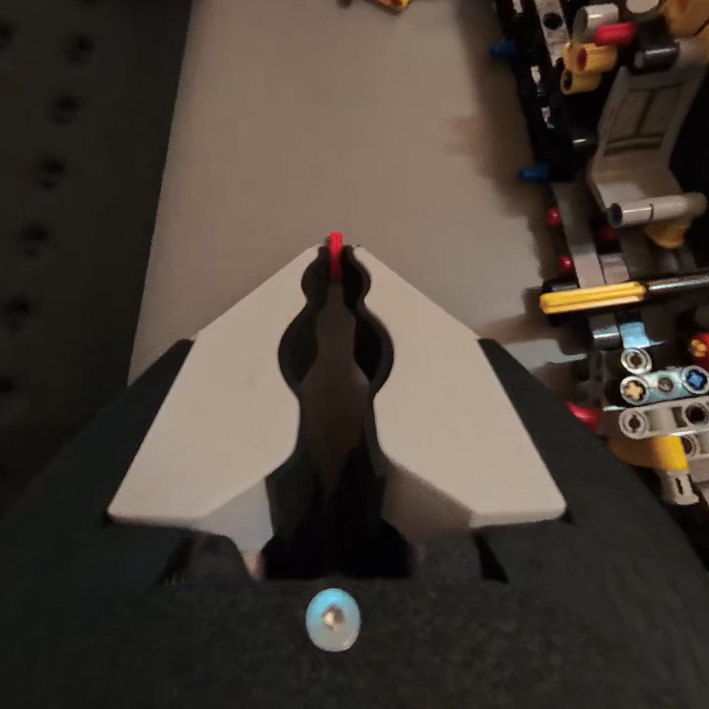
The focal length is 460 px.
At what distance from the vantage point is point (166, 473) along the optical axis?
71mm

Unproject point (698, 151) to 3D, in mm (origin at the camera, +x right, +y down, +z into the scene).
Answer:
(97, -58, 127)

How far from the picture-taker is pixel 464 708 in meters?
0.048

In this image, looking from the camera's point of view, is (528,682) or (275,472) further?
(275,472)

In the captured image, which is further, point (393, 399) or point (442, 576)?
point (393, 399)

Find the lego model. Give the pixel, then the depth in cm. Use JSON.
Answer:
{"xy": [686, 226], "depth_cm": 13.3}

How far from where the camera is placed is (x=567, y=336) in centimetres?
15.0

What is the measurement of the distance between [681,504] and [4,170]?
8.22 inches

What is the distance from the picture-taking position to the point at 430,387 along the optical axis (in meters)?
0.086

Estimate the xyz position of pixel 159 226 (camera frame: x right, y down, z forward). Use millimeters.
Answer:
(-66, -44, 150)

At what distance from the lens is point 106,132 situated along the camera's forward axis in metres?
0.134

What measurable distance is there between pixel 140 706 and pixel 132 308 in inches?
4.55

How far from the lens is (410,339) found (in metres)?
0.096

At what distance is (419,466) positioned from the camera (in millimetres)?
73

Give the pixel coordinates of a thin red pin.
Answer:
(335,256)

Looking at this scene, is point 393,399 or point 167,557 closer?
point 167,557

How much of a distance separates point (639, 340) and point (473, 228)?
2.35 inches

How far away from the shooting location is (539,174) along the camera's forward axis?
0.147 m

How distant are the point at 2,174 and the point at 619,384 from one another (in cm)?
18.2
